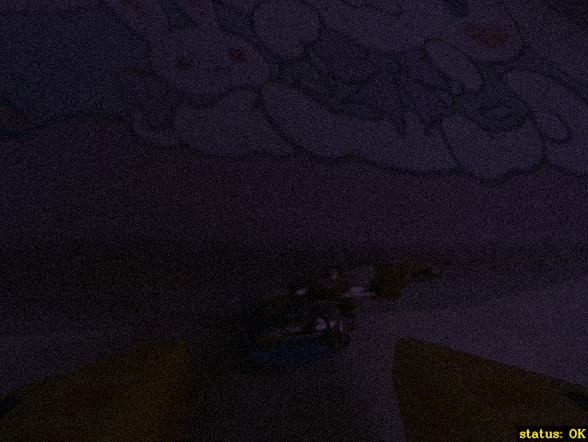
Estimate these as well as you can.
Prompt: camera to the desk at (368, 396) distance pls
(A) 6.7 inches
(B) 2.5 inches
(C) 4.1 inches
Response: C

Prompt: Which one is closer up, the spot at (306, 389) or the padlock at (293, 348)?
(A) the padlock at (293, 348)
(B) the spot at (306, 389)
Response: A

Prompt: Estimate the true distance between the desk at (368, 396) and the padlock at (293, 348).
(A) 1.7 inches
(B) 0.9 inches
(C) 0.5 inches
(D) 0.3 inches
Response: A

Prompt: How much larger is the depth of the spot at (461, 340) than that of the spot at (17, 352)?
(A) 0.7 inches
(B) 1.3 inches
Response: B

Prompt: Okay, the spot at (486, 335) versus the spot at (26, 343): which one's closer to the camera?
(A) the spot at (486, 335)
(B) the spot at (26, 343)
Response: B

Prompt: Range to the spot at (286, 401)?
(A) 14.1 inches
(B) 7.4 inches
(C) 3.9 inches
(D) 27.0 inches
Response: C

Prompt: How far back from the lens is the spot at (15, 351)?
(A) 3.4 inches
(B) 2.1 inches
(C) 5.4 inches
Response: A

